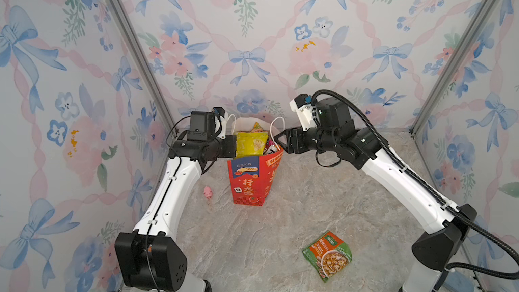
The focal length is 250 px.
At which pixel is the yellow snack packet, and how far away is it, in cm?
(248, 144), 86.5 cm
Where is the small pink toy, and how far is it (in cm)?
(208, 192), 98.7 cm
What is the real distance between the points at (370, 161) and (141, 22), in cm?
89.3
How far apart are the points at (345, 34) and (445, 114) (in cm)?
54.5
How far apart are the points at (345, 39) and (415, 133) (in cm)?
62.3
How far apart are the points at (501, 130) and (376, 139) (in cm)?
54.9
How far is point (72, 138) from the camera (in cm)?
64.2
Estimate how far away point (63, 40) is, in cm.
62.4
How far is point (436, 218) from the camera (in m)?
0.454
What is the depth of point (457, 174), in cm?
98.0
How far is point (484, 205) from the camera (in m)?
0.838
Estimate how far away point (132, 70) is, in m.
0.938
